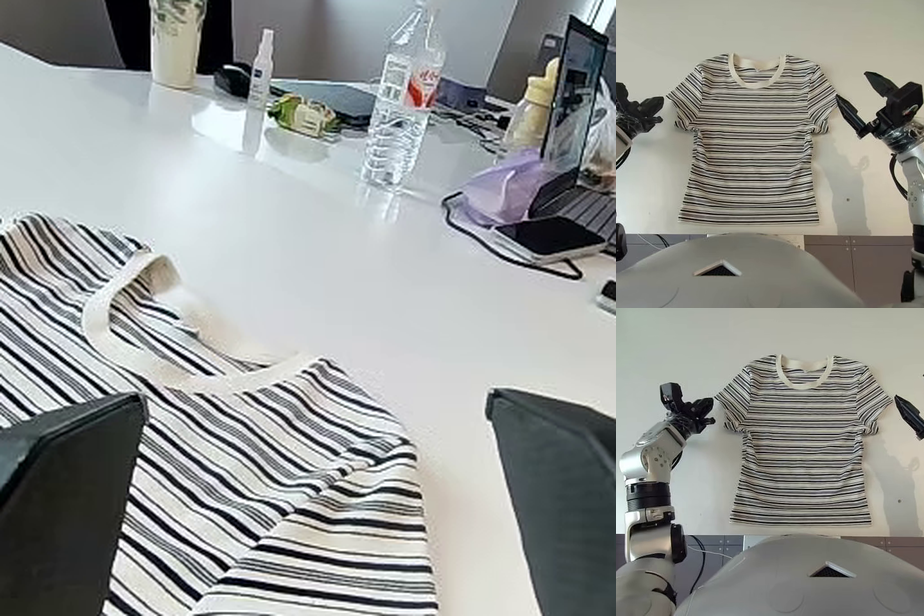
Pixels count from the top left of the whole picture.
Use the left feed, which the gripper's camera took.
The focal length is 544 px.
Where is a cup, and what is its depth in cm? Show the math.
Pixel: (178, 31)
Edge pixels: (151, 31), (199, 31)
Apparent span = 199 − 151 = 48 px
Real span ≈ 7.8 cm
Distance = focal length × real span ÷ apparent span = 544 × 7.8 ÷ 48 = 88.4 cm
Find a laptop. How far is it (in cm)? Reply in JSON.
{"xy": [570, 88], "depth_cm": 82.0}
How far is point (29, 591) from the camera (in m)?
0.07
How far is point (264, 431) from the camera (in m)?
0.29
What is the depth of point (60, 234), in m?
0.39
